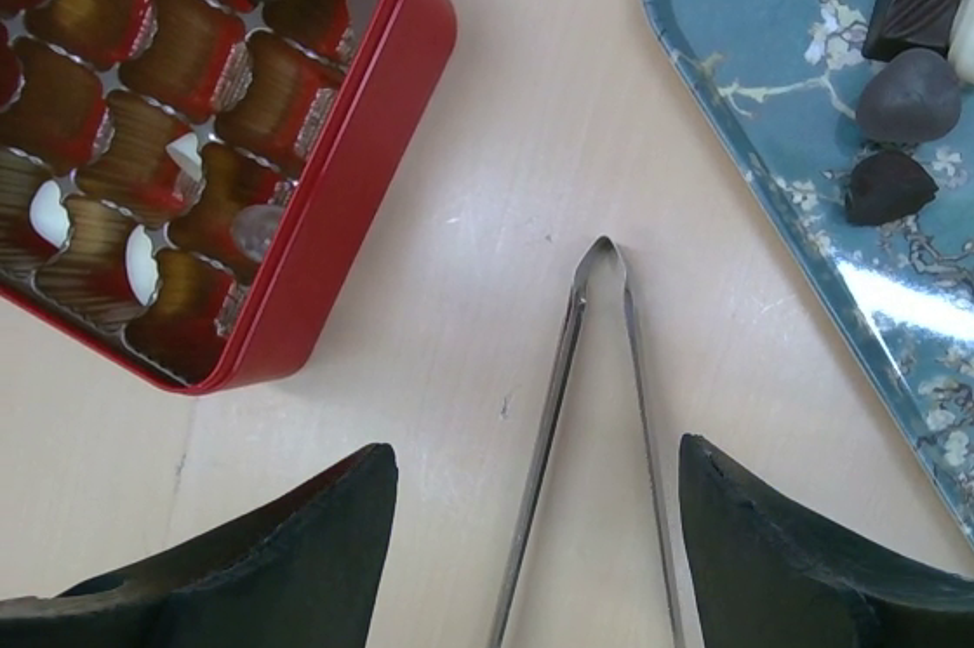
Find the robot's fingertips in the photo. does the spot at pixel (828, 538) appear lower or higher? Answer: lower
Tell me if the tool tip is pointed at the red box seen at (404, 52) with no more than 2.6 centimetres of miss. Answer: no
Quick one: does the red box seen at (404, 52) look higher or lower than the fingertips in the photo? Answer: higher
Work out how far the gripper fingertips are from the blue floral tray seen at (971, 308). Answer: ~0.192 metres
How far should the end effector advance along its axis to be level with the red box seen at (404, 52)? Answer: ~0.162 metres
